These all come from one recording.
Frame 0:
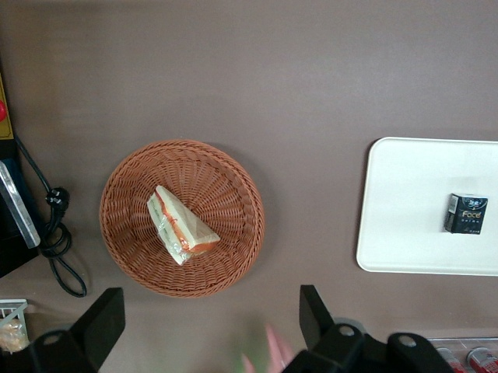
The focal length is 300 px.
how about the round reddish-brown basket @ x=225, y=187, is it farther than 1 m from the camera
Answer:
No
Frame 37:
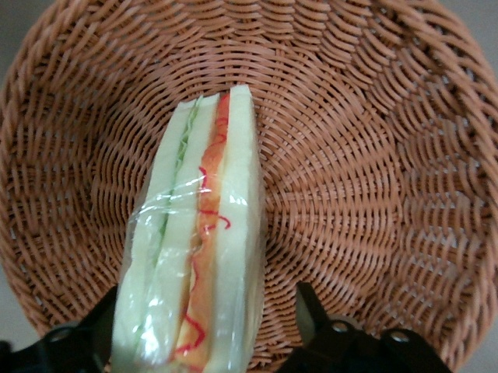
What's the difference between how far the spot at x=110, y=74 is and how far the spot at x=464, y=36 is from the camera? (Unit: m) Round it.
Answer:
Around 0.06 m deeper.
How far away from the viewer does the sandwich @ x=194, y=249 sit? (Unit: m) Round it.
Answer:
It's roughly 0.12 m from the lens.
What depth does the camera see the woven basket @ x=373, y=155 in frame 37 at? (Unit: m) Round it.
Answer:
Approximately 0.19 m.
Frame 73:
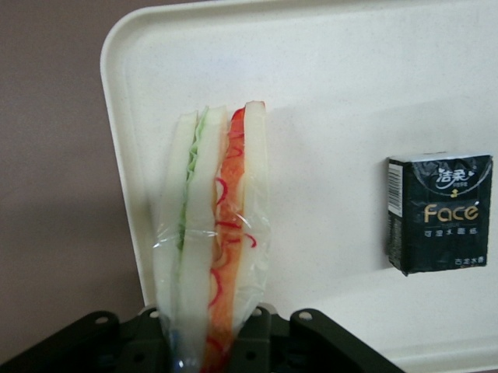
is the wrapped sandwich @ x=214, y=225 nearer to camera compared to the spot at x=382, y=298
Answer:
Yes
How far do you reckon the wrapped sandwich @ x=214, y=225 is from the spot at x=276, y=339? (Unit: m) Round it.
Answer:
Around 0.05 m, point to point.
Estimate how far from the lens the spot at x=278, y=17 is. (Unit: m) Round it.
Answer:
0.18 m from the camera.
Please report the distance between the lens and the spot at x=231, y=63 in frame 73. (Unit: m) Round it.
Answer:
Its depth is about 0.19 m.
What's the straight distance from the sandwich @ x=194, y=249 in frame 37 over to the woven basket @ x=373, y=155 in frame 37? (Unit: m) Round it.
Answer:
It's about 0.13 m.
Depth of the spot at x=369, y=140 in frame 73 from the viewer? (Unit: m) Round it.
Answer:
0.20 m or so.
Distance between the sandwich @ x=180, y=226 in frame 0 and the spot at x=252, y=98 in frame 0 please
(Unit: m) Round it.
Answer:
approx 0.26 m
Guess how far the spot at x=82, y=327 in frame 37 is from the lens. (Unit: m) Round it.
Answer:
I'd say 0.11 m.
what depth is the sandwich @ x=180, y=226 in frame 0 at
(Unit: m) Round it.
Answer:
I'd estimate 0.49 m.
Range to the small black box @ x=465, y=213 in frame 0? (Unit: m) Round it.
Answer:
About 0.55 m from the camera.
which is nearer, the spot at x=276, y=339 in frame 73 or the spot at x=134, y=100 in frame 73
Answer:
It's the spot at x=276, y=339 in frame 73.
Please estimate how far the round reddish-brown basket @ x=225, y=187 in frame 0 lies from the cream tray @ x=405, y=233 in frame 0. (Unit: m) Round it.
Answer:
The distance is about 0.36 m.
